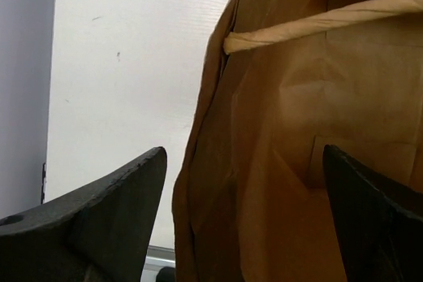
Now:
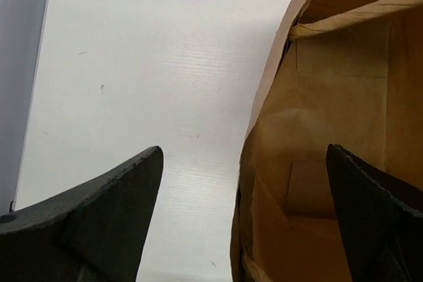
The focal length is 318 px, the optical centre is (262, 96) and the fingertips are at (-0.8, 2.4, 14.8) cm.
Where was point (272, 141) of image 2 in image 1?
[292, 112]
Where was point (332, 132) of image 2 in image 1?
[361, 106]
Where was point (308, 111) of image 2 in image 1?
[335, 83]
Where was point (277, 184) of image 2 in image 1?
[297, 157]
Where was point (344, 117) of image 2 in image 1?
[376, 89]
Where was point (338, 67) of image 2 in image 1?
[373, 33]
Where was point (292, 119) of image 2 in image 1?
[316, 91]
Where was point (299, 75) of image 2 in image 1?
[328, 42]
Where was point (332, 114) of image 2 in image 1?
[362, 87]
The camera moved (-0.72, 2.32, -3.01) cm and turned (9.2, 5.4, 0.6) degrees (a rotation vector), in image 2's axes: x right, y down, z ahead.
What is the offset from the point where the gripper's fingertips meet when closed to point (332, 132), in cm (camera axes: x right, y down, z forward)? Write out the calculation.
Match in image 1: (361, 106)
Lens distortion: small
Without the rotation = (361, 106) rotated by (-9.2, -5.4, -0.6) degrees = (331, 156)
Disparity in y = 156 - 132 = 24 px
Pixels from centre = 156 - 96 = 60 px
Depth = (focal length × move down - pixels from centre × move ahead) / disparity = (318 × 2.32 - 60 × (-3.01)) / 24 = (737.76 - (-180.6)) / 24 = 918.36 / 24 = 38.3 cm
Right of the camera = (x - centre x) × depth / focal length = (332 - 262) × 38.3 / 318 = 8.4 cm
Down from the camera = (y - centre y) × depth / focal length = (132 - 96) × 38.3 / 318 = 4.3 cm
Offset = (right, down, depth) - fingertips = (8.4, 4.3, 38.3) - (-0.8, 2.4, 14.8) = (9.2, 1.9, 23.5) cm
Between the fingers? no
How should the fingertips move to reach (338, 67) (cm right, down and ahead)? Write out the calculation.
Match in image 1: (373, 33)
Lens distortion: small
Without the rotation = (373, 33) rotated by (-9.2, -5.4, -0.6) degrees = (338, 85)
Disparity in y = 85 - 67 = 18 px
Pixels from centre = 85 - 96 = -11 px
Depth = (focal length × move down - pixels from centre × move ahead) / disparity = (318 × 2.32 - (-11) × (-3.01)) / 18 = (737.76 - 33.11) / 18 = 704.65 / 18 = 39.1 cm
Right of the camera = (x - centre x) × depth / focal length = (338 - 262) × 39.1 / 318 = 9.3 cm
Down from the camera = (y - centre y) × depth / focal length = (67 - 96) × 39.1 / 318 = -3.6 cm
Offset = (right, down, depth) - fingertips = (9.3, -3.6, 39.1) - (-0.8, 2.4, 14.8) = (10.1, -6.0, 24.3) cm
Between the fingers? no
